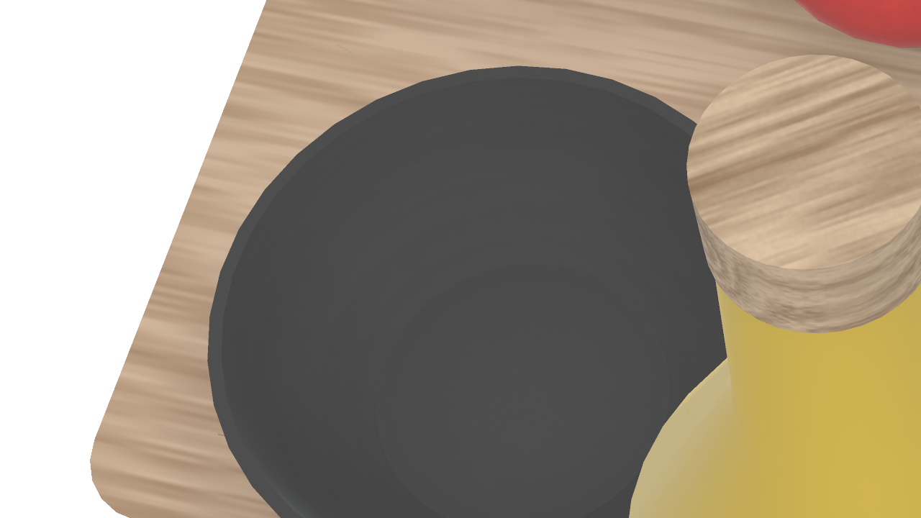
For pixel [39, 444] versus the bowl located at [468, 303], the deeper object is pixel [39, 444].
A straight line from pixel [542, 421] to the bowl located at [468, 303] would be 34 millimeters long.
The range from the camera to pixel [745, 171] is 406 millimeters.
The distance of pixel [39, 444] from pixel [458, 202] is about 913 millimeters.
As far as I can tell, pixel [473, 382] is 735 millimeters from the camera.
